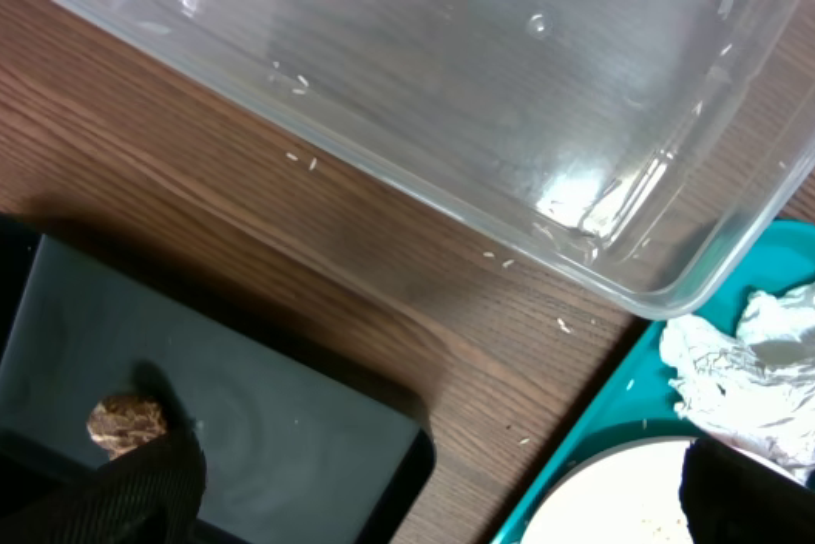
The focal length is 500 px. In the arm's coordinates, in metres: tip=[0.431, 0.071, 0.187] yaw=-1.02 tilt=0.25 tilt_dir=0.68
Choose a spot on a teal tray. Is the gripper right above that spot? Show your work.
Teal tray: pixel (798, 254)
Spot straight below the gripper: (452, 268)
Gap right in the image ~ 0.184 m
Gap up in the image ~ 0.014 m
Image right, in the arm's axes = (cos(yaw), sin(yaw)) = (cos(-1.02), sin(-1.02)) = (0.523, -0.852)
Image up, in the arm's axes = (-sin(yaw), cos(yaw)) = (0.852, 0.523)
Move = gap right * image right + gap up * image up = 0.184 * (0.523, -0.852) + 0.014 * (0.852, 0.523) = (0.108, -0.149) m
Goal = tip + move = (0.431, 0.071) + (0.108, -0.149) = (0.539, -0.078) m
Length of the move = sqrt(0.108**2 + (-0.149)**2) = 0.184 m
Lined up (within 0.02 m)? 0.184 >= 0.02, so no
